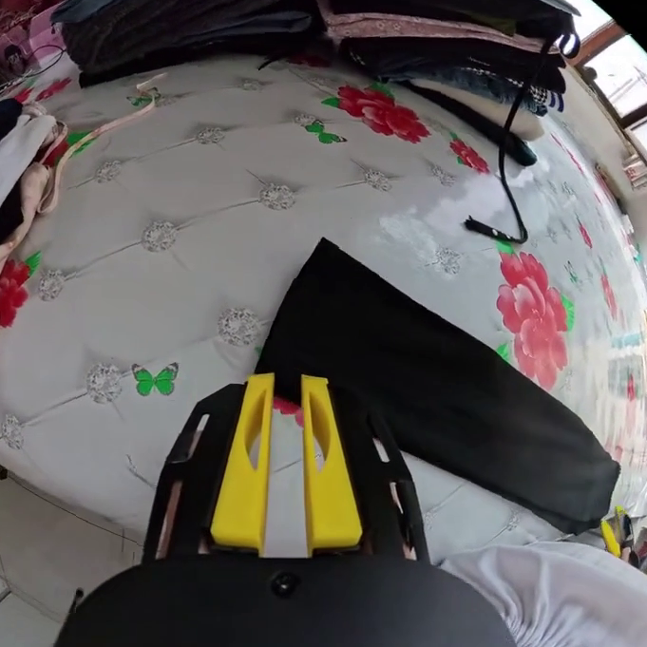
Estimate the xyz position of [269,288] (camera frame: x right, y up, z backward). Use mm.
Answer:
(-44, 30, -220)

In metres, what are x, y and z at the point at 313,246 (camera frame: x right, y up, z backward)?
(-0.008, 0.070, -0.241)

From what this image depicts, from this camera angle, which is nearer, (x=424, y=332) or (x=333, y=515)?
(x=333, y=515)

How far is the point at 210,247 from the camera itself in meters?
0.215

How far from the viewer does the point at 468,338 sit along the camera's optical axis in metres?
0.264

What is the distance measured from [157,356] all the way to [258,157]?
22.4 cm

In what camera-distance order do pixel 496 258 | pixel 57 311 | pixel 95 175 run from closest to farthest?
pixel 57 311 → pixel 95 175 → pixel 496 258

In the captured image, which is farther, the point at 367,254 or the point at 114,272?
the point at 367,254

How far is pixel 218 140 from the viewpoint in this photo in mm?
248

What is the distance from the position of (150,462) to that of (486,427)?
324 millimetres

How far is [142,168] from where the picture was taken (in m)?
0.217

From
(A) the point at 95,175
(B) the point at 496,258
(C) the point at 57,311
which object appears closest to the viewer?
(C) the point at 57,311

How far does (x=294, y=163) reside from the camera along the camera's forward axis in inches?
10.37

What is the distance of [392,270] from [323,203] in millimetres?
93

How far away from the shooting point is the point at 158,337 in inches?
7.25

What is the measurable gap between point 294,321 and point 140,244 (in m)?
0.155

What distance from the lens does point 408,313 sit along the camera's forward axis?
0.248 m

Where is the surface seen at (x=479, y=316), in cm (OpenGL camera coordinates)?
(17.6, 1.4, -27.9)

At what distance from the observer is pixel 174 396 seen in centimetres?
17.5

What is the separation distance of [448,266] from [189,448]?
0.298 meters

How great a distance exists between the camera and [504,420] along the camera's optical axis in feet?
0.841

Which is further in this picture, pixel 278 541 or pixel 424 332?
pixel 424 332

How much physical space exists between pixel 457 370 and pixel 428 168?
264 mm
